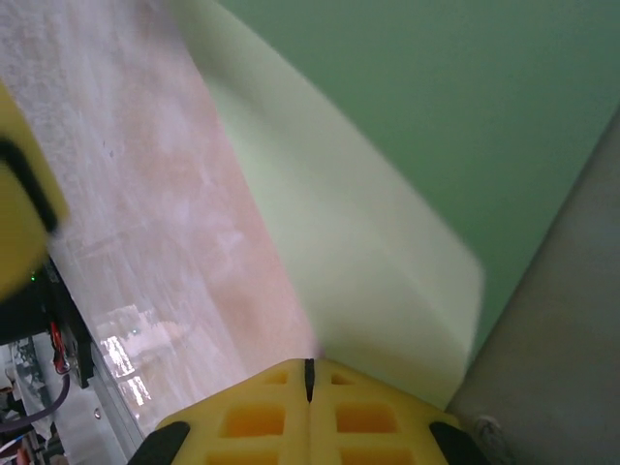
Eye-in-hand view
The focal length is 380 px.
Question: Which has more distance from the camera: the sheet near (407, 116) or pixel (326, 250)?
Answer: pixel (326, 250)

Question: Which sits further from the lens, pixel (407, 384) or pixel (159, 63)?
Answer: pixel (159, 63)

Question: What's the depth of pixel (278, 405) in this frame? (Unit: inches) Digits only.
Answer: 2.8

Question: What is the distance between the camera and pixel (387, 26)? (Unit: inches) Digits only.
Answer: 2.4

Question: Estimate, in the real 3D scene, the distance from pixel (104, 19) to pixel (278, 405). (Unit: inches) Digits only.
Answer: 6.2

